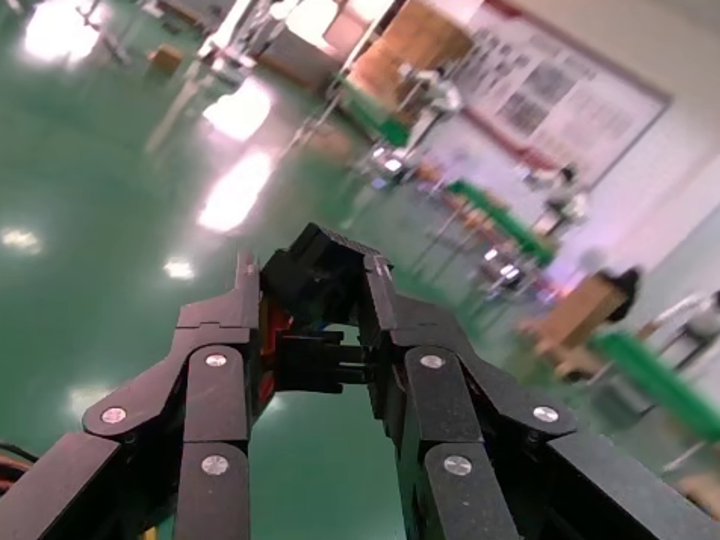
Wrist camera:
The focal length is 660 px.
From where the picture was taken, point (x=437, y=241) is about 7.4 m away.
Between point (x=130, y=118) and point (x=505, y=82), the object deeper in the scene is point (x=505, y=82).
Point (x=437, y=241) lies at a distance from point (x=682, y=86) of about 3.6 m.
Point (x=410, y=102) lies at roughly 8.3 m from the camera.
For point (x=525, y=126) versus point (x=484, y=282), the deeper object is point (x=525, y=126).
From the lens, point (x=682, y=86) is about 8.4 m away.
